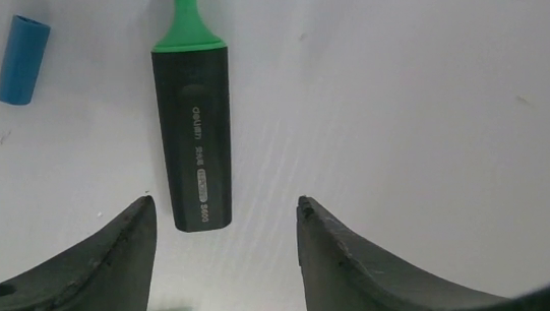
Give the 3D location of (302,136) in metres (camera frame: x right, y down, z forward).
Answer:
(0.011, -0.008, 0.185)

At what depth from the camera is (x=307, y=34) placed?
0.17 m

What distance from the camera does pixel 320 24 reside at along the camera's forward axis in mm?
172

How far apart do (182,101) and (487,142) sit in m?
0.14

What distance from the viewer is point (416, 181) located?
0.20 meters

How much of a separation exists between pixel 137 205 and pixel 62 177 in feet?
0.20

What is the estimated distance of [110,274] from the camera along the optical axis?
0.279 ft

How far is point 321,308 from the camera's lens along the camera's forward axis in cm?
10.4

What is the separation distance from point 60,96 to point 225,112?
6.3 centimetres

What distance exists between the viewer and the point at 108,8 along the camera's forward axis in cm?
15.2

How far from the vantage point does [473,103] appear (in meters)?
0.20

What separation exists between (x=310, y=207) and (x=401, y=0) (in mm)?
96

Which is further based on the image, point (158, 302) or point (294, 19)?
point (158, 302)

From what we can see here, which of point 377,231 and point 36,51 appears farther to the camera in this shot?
point 377,231

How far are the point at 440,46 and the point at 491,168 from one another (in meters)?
0.06

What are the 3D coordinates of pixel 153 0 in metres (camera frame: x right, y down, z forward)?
(-0.045, -0.057, 0.155)

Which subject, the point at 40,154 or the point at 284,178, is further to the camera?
the point at 284,178

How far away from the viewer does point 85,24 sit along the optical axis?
15.2 centimetres

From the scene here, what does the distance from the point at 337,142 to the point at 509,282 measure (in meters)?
0.12

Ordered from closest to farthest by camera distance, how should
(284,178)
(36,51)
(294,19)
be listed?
(36,51) < (294,19) < (284,178)

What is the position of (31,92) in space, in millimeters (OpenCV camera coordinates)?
(-90, -23, 152)

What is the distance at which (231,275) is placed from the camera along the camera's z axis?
199 mm

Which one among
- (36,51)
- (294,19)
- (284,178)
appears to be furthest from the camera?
(284,178)
